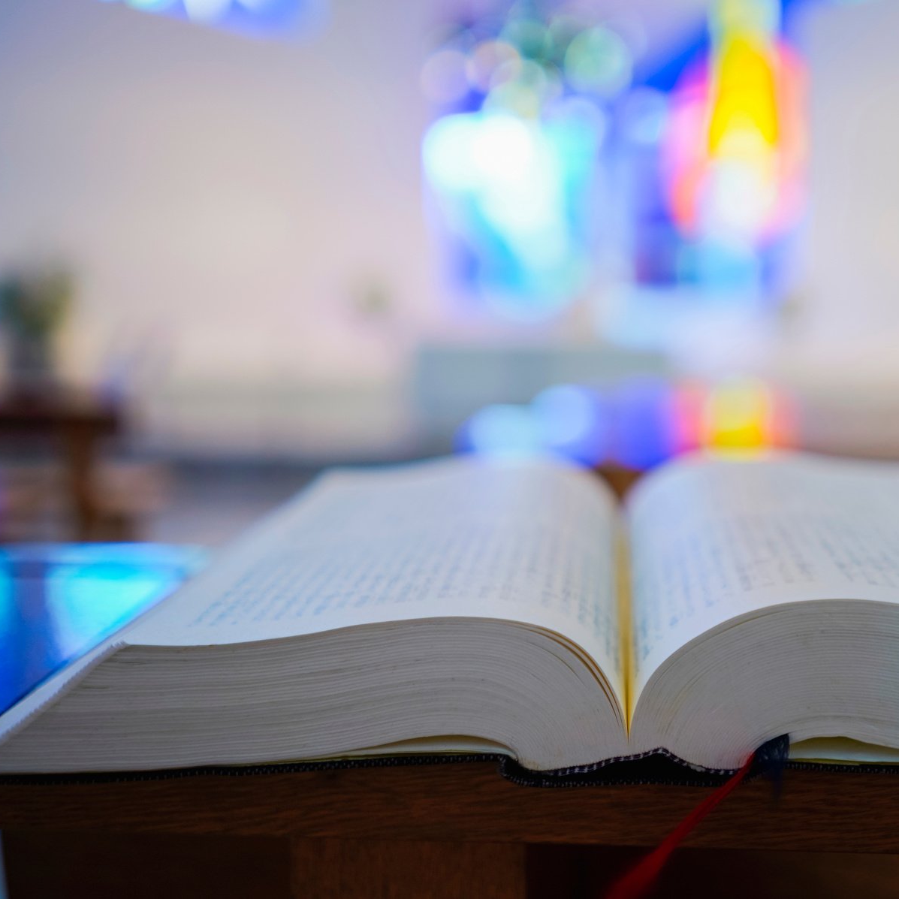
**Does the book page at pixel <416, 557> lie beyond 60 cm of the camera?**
No

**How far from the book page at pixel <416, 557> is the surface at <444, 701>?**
4.6 cm

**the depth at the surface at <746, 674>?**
32.0 cm

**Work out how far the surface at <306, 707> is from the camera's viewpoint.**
31.9 cm

